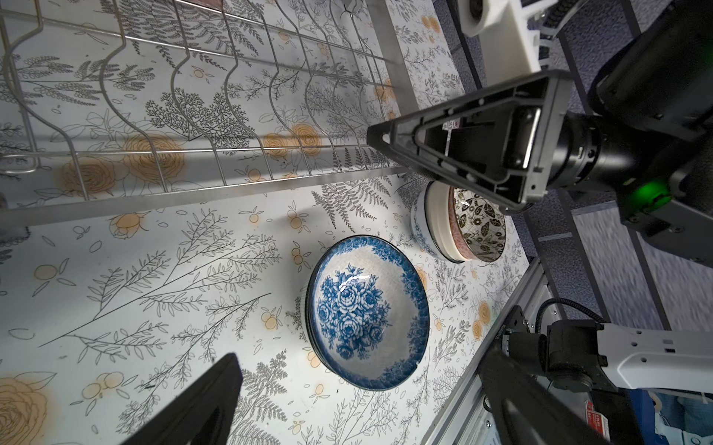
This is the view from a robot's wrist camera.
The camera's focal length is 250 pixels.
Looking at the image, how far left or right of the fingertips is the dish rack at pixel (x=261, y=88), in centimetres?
left: 10.9 cm
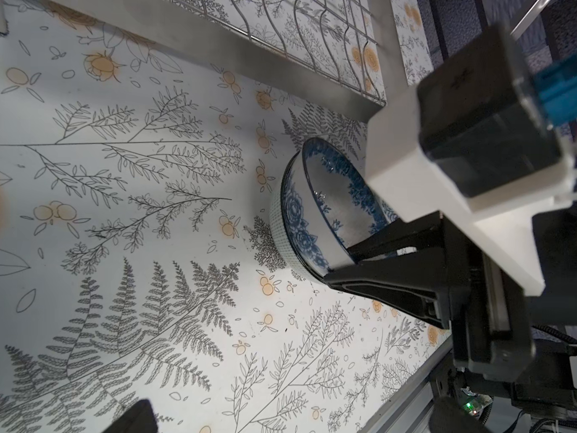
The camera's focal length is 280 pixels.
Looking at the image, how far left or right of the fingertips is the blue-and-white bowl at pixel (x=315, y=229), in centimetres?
right: 1.6 cm
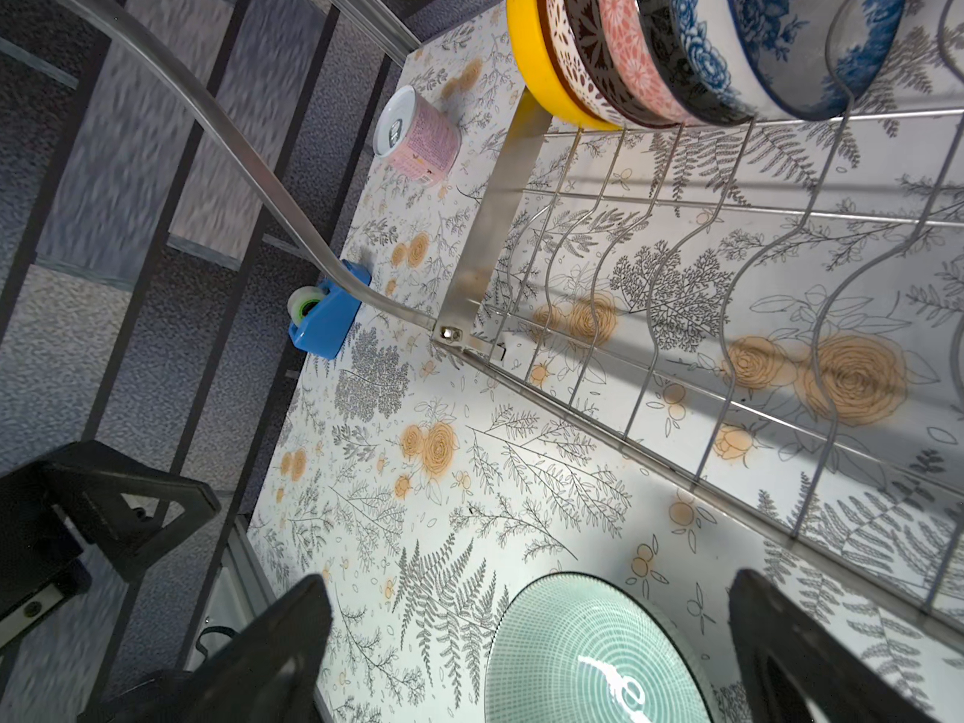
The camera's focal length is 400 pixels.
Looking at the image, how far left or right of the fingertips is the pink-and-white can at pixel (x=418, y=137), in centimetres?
left: 11.5 cm
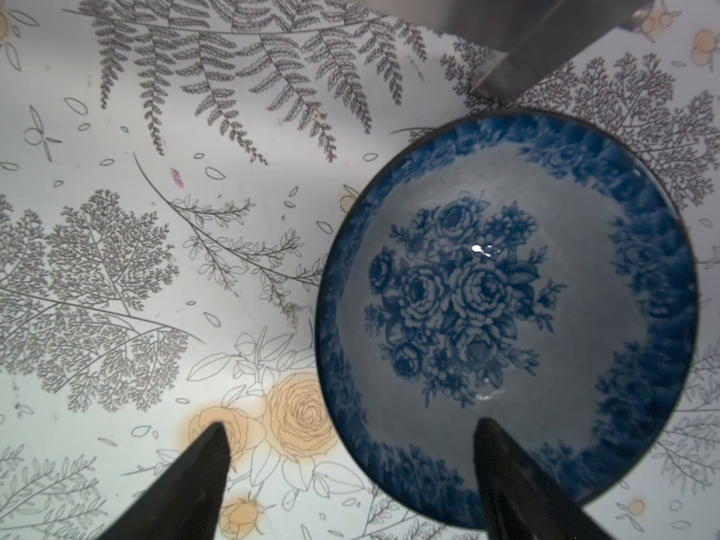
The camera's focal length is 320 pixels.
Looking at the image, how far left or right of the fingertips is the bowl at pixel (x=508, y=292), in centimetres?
right: 6.6 cm
